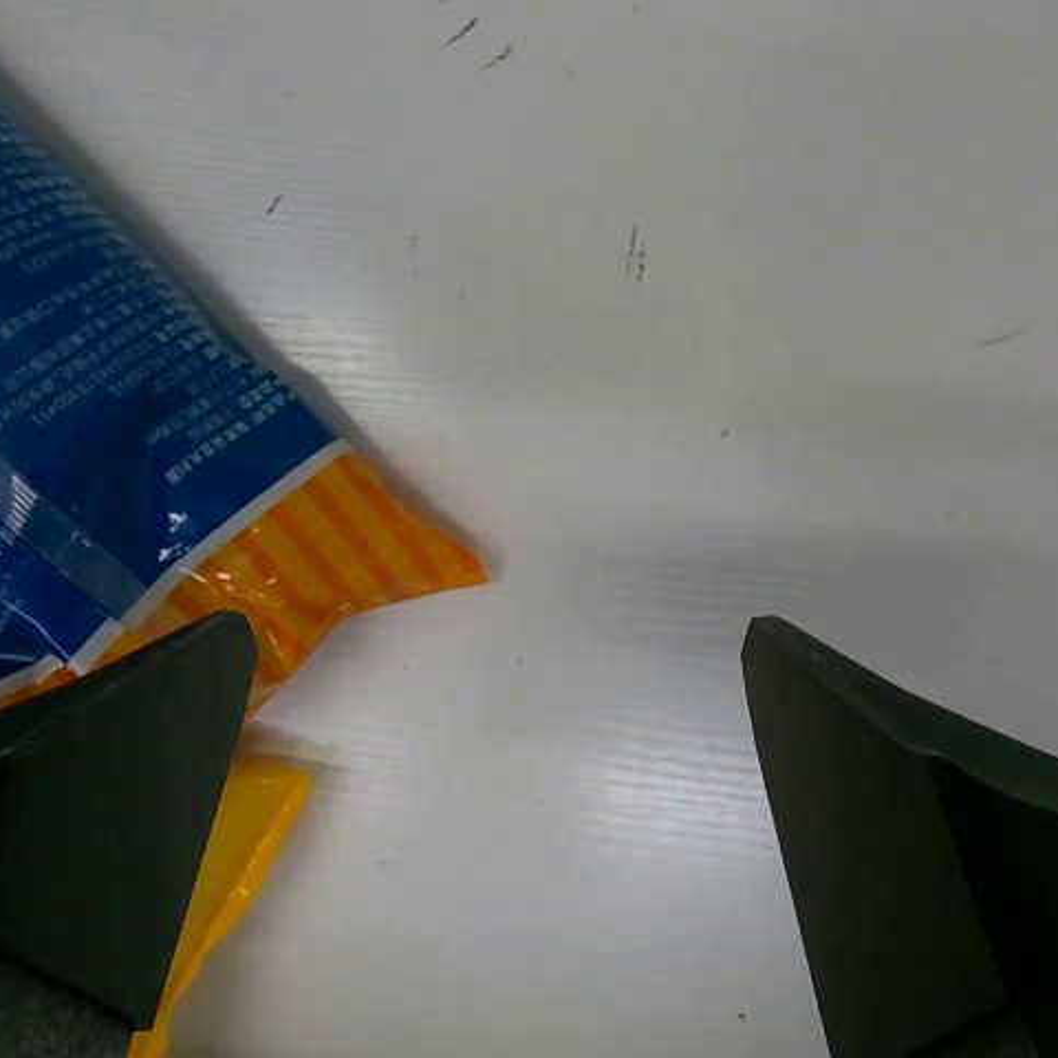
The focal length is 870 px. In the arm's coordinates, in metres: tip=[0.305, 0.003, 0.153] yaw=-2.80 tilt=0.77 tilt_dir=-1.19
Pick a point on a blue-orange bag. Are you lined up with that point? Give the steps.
Blue-orange bag: pixel (47, 419)
Going straight down, the gripper lands at: (527, 538)
Offset right in the picture ~ -0.123 m
Offset up in the picture ~ 0.037 m
Picture right, in the arm's axes = (cos(yaw), sin(yaw)) = (cos(-2.80), sin(-2.80)) = (-0.942, -0.335)
Picture up, in the arm's axes = (-sin(yaw), cos(yaw)) = (0.335, -0.942)
Move = offset right * picture right + offset up * picture up = -0.123 * (-0.942, -0.335) + 0.037 * (0.335, -0.942) = (0.128, 0.006) m
Target = tip + move = (0.305, 0.003) + (0.128, 0.006) = (0.433, 0.009) m
Distance to move = sqrt(0.128**2 + 0.006**2) = 0.128 m
Lined up (within 0.02 m)? 0.128 >= 0.02, so no
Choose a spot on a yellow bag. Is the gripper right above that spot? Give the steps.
Yellow bag: pixel (234, 849)
Going straight down, the gripper lands at: (527, 538)
Offset right in the picture ~ -0.096 m
Offset up in the picture ~ -0.104 m
Picture right, in the arm's axes = (cos(yaw), sin(yaw)) = (cos(-2.80), sin(-2.80)) = (-0.942, -0.335)
Picture up, in the arm's axes = (-sin(yaw), cos(yaw)) = (0.335, -0.942)
Move = offset right * picture right + offset up * picture up = -0.096 * (-0.942, -0.335) + (-0.104) * (0.335, -0.942) = (0.056, 0.130) m
Target = tip + move = (0.305, 0.003) + (0.056, 0.130) = (0.361, 0.133) m
Distance to move = sqrt(0.056**2 + 0.130**2) = 0.142 m
Lined up (within 0.02 m)? 0.142 >= 0.02, so no
